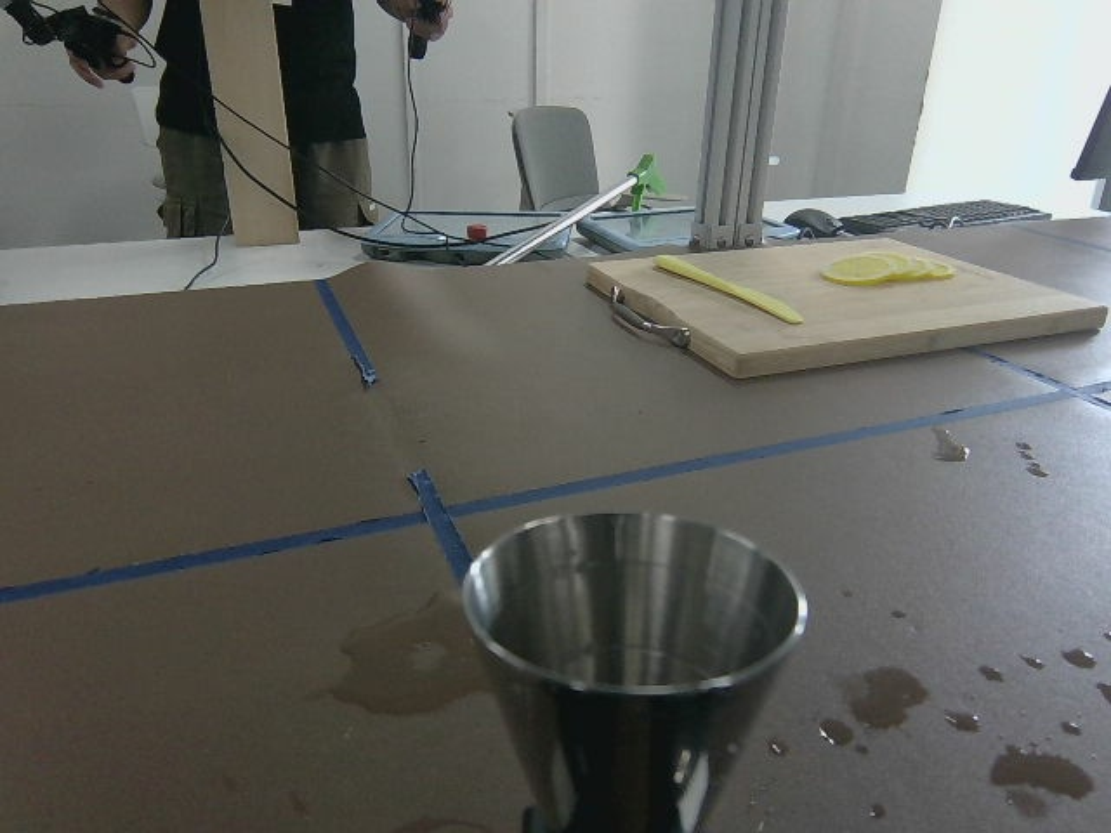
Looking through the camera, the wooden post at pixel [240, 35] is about 1.107 meters away.
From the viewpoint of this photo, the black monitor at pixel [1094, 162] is 1.082 meters away.
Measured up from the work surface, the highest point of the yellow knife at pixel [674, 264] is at 0.024 meters.
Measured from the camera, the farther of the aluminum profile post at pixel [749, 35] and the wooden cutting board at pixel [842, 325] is the aluminum profile post.
